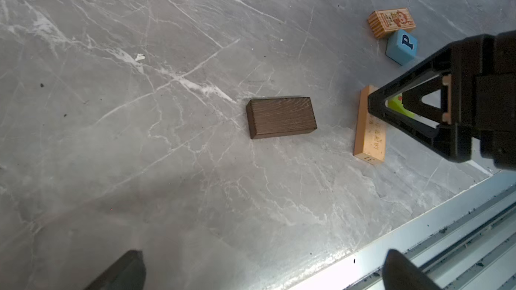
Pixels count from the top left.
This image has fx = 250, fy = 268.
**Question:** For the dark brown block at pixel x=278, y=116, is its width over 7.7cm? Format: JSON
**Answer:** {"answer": false}

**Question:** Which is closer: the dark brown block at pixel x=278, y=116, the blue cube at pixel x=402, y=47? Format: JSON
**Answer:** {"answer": "dark brown block"}

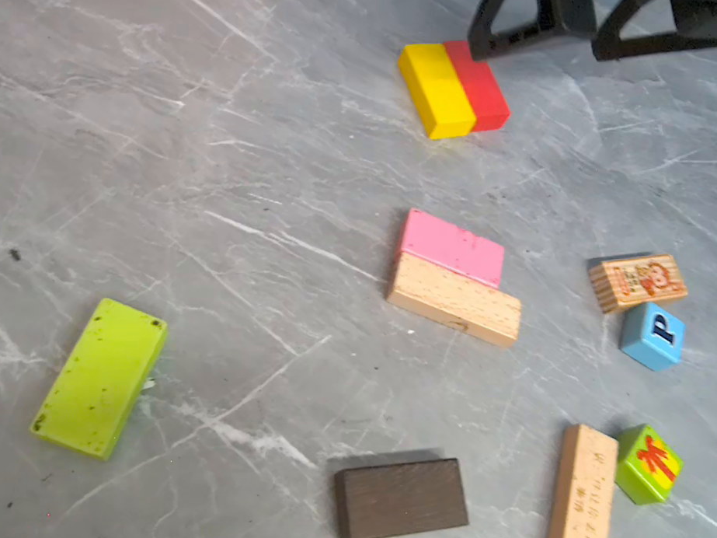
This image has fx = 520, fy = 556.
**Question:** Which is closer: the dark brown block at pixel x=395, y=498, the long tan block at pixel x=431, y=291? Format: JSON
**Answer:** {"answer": "dark brown block"}

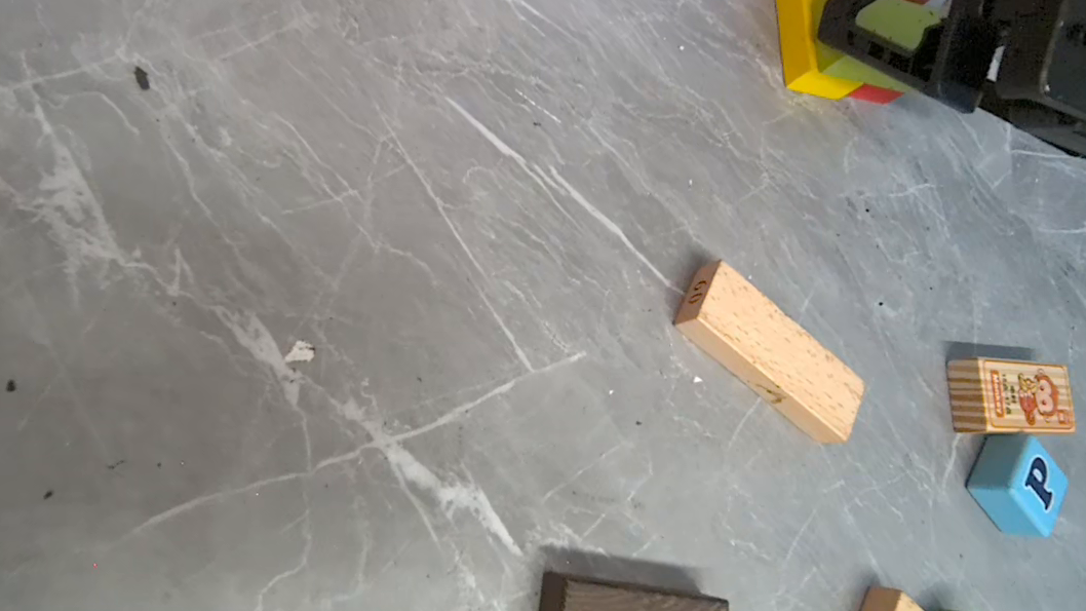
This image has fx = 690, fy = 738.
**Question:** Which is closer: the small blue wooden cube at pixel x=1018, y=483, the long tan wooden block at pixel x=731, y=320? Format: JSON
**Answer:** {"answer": "long tan wooden block"}

